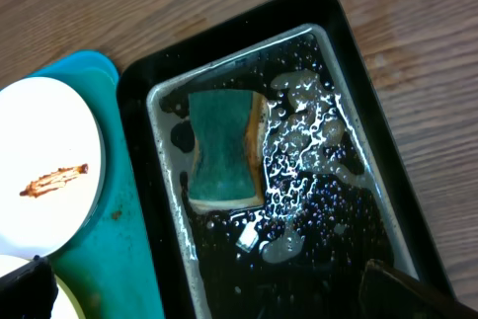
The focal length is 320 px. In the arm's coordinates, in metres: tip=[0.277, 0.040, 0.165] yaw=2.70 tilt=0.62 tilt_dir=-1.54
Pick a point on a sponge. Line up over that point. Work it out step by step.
Sponge: at (227, 111)
Where the gripper would land: (273, 225)
Error right in the image ≈ -0.029 m
Error up in the image ≈ 0.088 m
Image right, in the arm's axes = (cos(yaw), sin(yaw)) = (cos(2.70), sin(2.70)) = (-0.904, 0.427)
Image up, in the arm's axes = (-sin(yaw), cos(yaw)) = (-0.427, -0.904)
Move = error right * image right + error up * image up = -0.029 * (-0.904, 0.427) + 0.088 * (-0.427, -0.904) = (-0.011, -0.092) m
Goal = tip + move = (0.277, 0.040) + (-0.011, -0.092) = (0.266, -0.052) m
Distance to move = sqrt((-0.011)^2 + (-0.092)^2) = 0.093 m
Already lined up (within 0.02 m)? 0.093 >= 0.02, so no
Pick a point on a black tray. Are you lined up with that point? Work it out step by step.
Black tray: at (309, 5)
Where the gripper would land: (273, 225)
Error right in the image ≈ 0.034 m
Error up in the image ≈ 0.165 m
Image right, in the arm's axes = (cos(yaw), sin(yaw)) = (cos(2.70), sin(2.70)) = (-0.904, 0.427)
Image up, in the arm's axes = (-sin(yaw), cos(yaw)) = (-0.427, -0.904)
Move = error right * image right + error up * image up = 0.034 * (-0.904, 0.427) + 0.165 * (-0.427, -0.904) = (-0.101, -0.135) m
Goal = tip + move = (0.277, 0.040) + (-0.101, -0.135) = (0.176, -0.095) m
Distance to move = sqrt((-0.101)^2 + (-0.135)^2) = 0.169 m
Lined up (within 0.02 m)? 0.169 >= 0.02, so no
